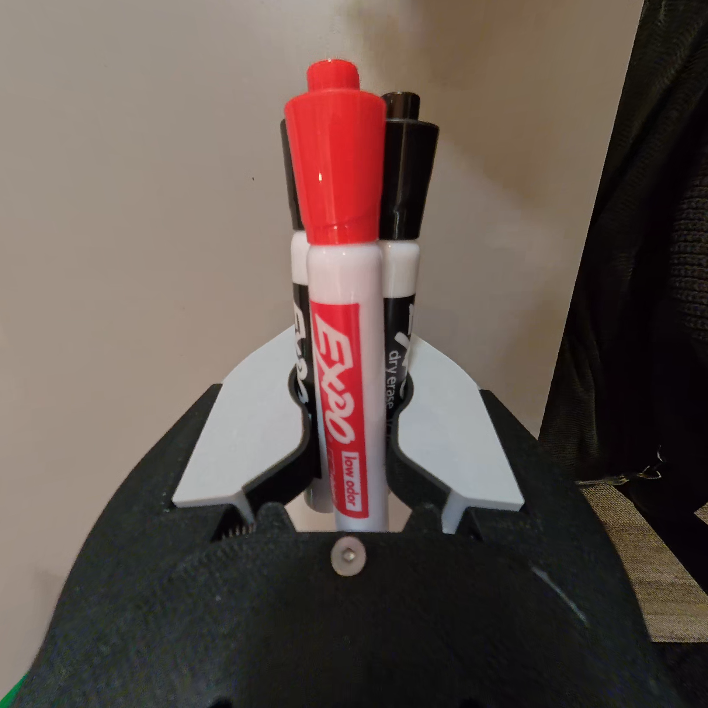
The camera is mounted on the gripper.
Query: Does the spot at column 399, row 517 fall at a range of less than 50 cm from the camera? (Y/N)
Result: Y
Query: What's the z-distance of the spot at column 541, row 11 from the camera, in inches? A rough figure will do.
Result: 5 in
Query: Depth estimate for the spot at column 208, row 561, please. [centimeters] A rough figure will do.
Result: 5 cm
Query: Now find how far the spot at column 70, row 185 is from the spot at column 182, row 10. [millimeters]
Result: 95 mm
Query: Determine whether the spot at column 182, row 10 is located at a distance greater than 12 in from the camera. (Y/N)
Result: N
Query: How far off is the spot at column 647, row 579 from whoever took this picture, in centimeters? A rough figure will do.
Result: 113 cm
